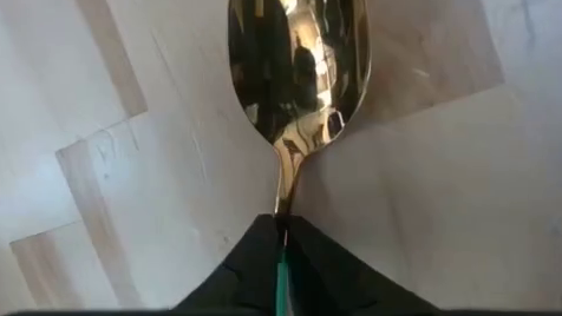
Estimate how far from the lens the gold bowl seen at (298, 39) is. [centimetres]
Depth: 8.3 centimetres.

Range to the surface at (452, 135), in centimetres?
8.3 centimetres, roughly.

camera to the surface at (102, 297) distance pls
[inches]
It's 4.8 inches away.

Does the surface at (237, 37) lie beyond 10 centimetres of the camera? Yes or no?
No.

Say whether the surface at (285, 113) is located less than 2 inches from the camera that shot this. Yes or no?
No.

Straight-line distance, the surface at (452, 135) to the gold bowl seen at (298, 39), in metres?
That's roughly 0.038 metres.

